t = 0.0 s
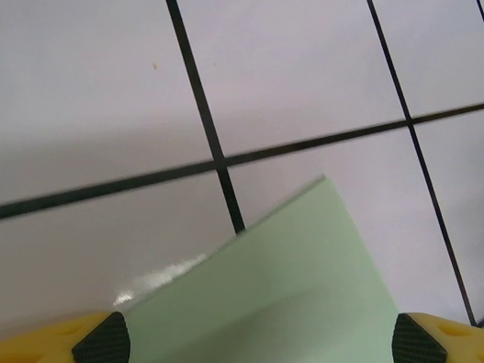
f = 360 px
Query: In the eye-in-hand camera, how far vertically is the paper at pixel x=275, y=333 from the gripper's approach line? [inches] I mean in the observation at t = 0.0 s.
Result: 0.8 inches down
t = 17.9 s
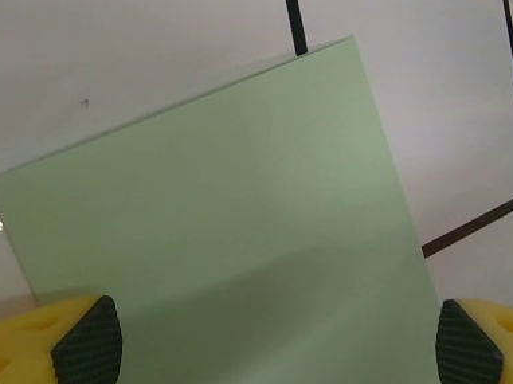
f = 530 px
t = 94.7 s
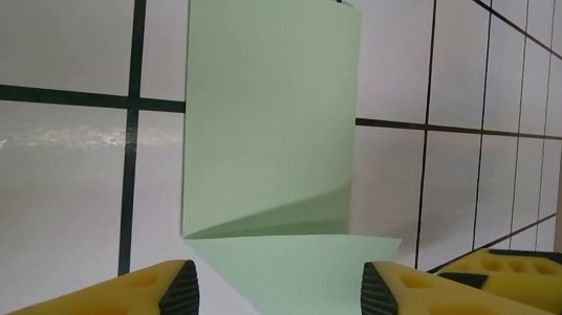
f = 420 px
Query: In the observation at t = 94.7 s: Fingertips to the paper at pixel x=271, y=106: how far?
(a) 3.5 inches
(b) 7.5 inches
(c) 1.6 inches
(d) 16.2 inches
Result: (a)
